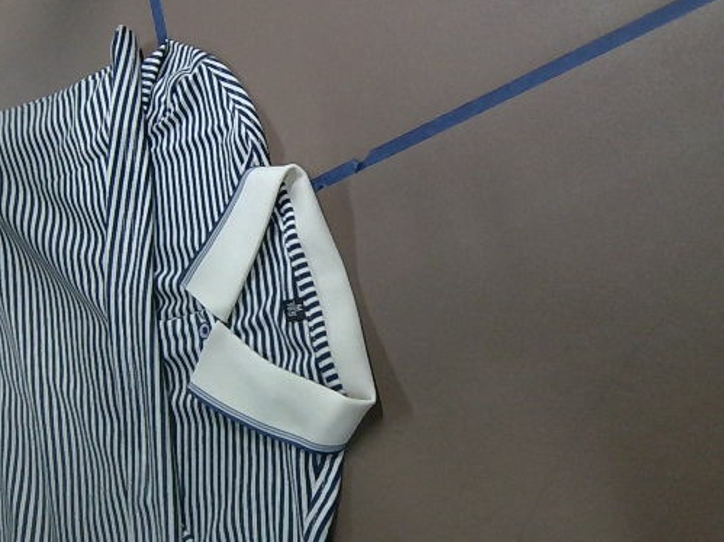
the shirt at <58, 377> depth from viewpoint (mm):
517
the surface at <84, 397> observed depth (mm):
501
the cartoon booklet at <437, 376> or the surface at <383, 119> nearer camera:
Not in frame
